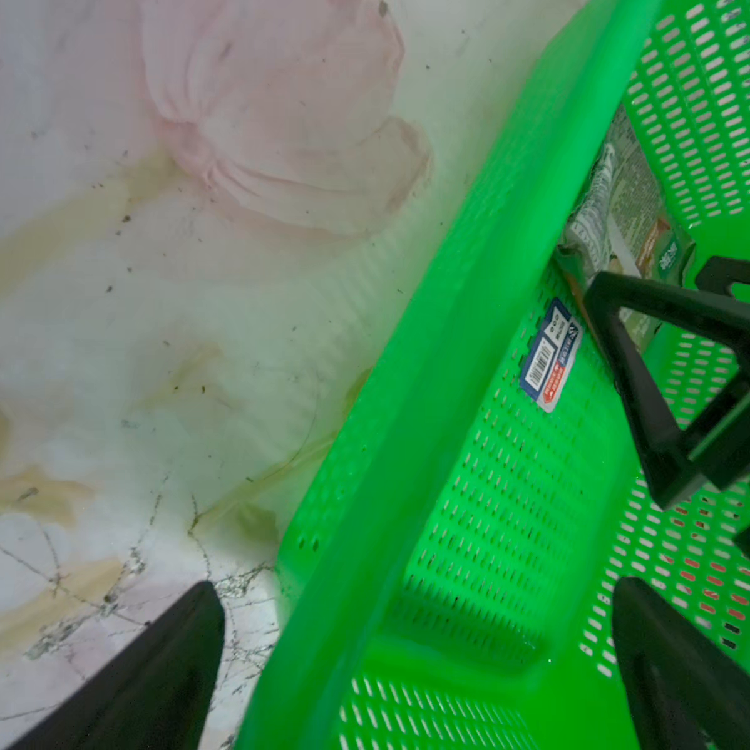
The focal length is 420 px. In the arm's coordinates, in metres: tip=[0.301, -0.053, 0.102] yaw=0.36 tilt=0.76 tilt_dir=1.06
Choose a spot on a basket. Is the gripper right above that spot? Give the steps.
Basket: at (473, 521)
Where the gripper would land: (296, 507)
Error right in the image ≈ 0.093 m
Error up in the image ≈ -0.026 m
Image right, in the arm's axes = (cos(yaw), sin(yaw)) = (cos(0.36), sin(0.36)) = (0.936, 0.352)
Image up, in the arm's axes = (-sin(yaw), cos(yaw)) = (-0.352, 0.936)
Move = error right * image right + error up * image up = 0.093 * (0.936, 0.352) + (-0.026) * (-0.352, 0.936) = (0.096, 0.008) m
Goal = tip + move = (0.301, -0.053) + (0.096, 0.008) = (0.397, -0.045) m
Length of the move = sqrt(0.096^2 + 0.008^2) = 0.096 m
Lined up (within 0.02 m)? 0.096 >= 0.02, so no
